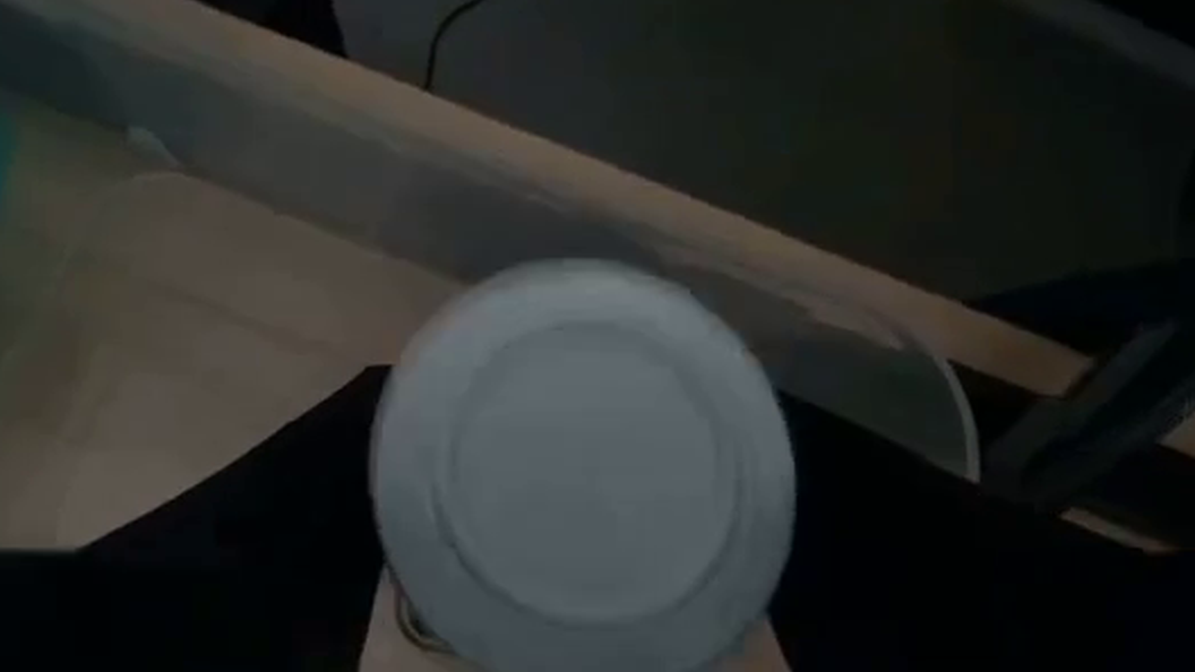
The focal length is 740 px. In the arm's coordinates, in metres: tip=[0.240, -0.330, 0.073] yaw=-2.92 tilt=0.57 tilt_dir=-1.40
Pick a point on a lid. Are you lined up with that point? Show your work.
Lid: at (585, 455)
Where the gripper would land: (566, 395)
Error right in the picture ≈ -0.003 m
Error up in the picture ≈ -0.008 m
Picture right, in the arm's axes = (cos(yaw), sin(yaw)) = (cos(-2.92), sin(-2.92)) = (-0.976, -0.220)
Picture up, in the arm's axes = (-sin(yaw), cos(yaw)) = (0.220, -0.976)
Move = error right × picture right + error up × picture up = -0.003 × (-0.976, -0.220) + (-0.008) × (0.220, -0.976) = (0.001, 0.008) m
Target = tip + move = (0.240, -0.330) + (0.001, 0.008) = (0.241, -0.322) m
Length of the move = √(0.001² + 0.008²) = 0.008 m
Lined up (within 0.02 m)? 0.008 < 0.02, so yes
